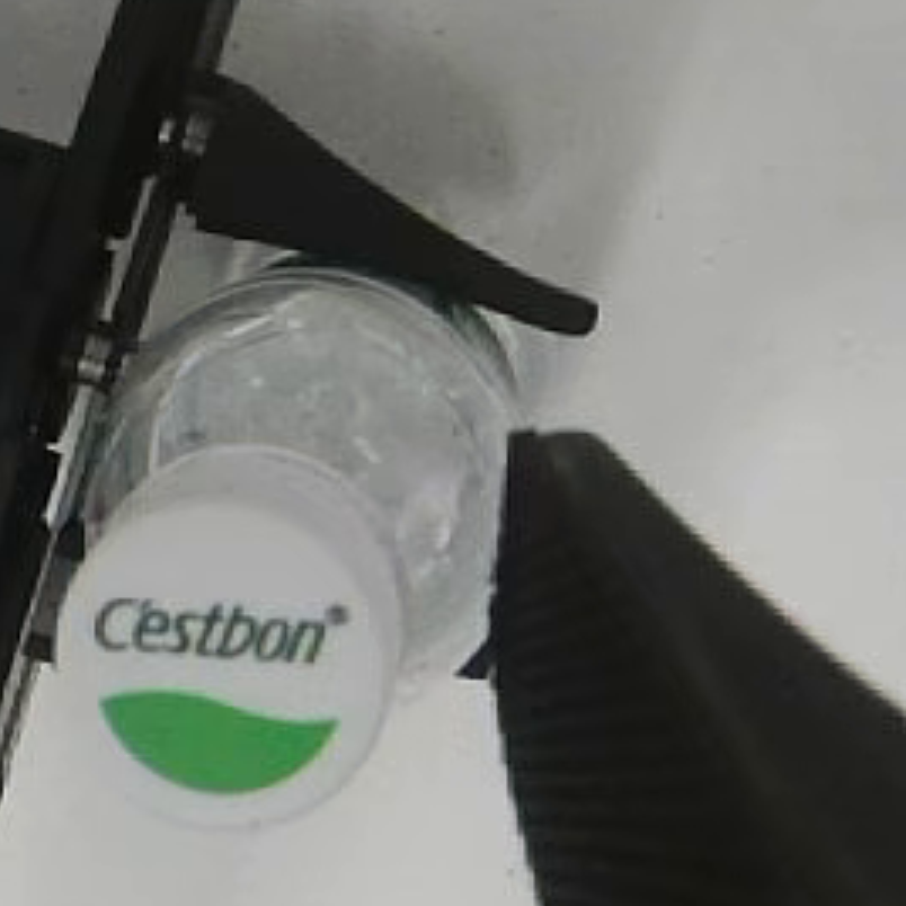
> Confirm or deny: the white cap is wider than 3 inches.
No
